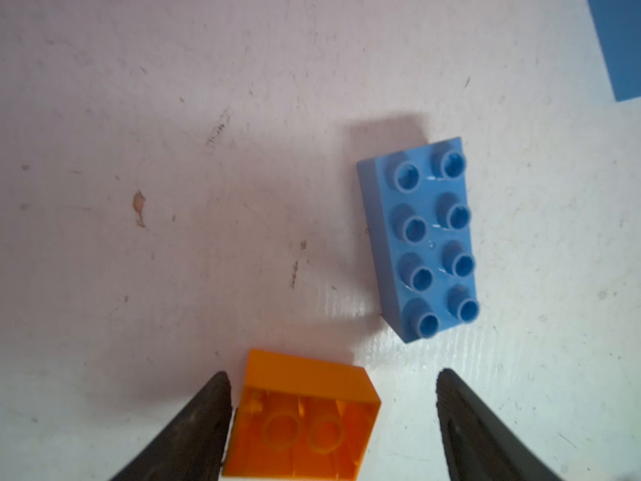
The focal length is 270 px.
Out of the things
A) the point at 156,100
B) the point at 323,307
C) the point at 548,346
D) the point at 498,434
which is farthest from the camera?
the point at 548,346

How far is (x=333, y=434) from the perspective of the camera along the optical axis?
0.094 meters

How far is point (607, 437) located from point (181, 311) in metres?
0.248

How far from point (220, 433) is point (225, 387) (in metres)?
0.013

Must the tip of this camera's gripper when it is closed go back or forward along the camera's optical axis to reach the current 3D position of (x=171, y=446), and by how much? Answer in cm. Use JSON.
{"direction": "back", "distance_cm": 2.7}

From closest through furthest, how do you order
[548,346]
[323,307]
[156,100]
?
[156,100]
[323,307]
[548,346]

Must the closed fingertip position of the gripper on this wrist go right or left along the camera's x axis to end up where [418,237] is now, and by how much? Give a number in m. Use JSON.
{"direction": "right", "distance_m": 0.031}

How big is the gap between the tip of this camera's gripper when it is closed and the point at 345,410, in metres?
0.011

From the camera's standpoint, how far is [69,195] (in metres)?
0.087

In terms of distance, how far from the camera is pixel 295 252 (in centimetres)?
10.4

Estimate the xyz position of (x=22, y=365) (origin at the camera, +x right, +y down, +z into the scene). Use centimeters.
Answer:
(-9.9, 3.9, 9.4)

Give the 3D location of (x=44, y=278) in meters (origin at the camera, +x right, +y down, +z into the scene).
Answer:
(-0.089, 0.011, 0.090)

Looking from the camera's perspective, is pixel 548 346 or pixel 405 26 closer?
pixel 405 26

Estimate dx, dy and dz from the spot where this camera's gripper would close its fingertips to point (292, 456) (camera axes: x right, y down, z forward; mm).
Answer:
(-13, 20, -3)

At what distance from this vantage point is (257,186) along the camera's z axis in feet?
0.317

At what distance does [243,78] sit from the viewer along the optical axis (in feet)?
0.293

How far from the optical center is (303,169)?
0.099 metres

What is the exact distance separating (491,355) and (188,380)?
13.7cm

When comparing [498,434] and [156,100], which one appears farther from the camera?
[156,100]

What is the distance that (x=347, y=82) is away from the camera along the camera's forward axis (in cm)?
9.5

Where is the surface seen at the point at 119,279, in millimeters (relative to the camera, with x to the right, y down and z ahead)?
(-68, 12, 94)

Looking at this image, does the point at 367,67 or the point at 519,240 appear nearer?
the point at 367,67

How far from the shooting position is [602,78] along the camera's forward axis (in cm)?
11.4

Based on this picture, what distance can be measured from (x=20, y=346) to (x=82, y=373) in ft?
0.065

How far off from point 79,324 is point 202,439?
5.7cm

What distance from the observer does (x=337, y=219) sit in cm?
10.5
